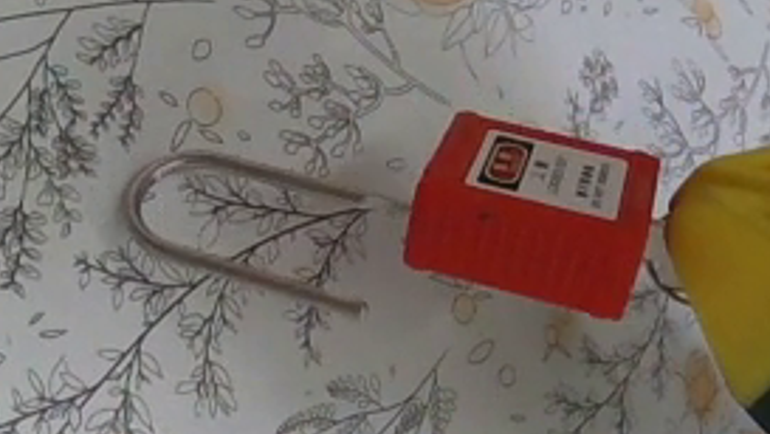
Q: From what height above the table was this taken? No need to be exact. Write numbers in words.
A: Eight inches.
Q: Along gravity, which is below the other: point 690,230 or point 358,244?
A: Point 358,244.
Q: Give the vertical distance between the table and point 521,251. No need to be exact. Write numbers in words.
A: Two inches.
